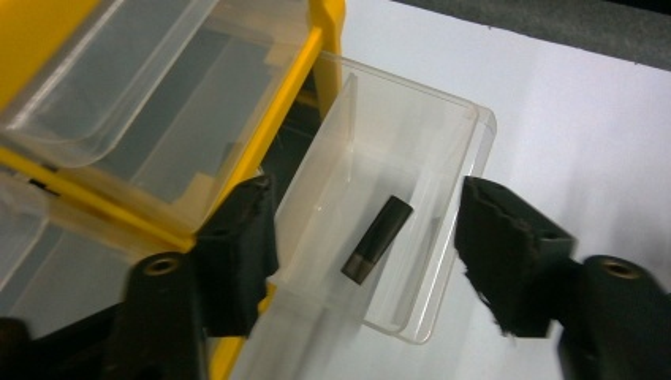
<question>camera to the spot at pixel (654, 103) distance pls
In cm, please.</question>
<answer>28.2</answer>
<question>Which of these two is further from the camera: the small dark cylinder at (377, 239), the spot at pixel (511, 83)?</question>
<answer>spot at pixel (511, 83)</answer>
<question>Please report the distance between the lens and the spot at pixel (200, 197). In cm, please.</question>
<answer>13.4</answer>
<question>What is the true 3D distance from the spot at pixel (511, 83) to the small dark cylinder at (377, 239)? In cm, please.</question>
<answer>19.5</answer>
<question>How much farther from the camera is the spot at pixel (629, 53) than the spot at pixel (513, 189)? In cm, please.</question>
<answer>82.4</answer>
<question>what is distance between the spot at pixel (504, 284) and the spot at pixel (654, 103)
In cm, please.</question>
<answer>31.6</answer>
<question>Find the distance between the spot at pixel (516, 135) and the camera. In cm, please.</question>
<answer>27.7</answer>
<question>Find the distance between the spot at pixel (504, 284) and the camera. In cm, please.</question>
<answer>8.0</answer>
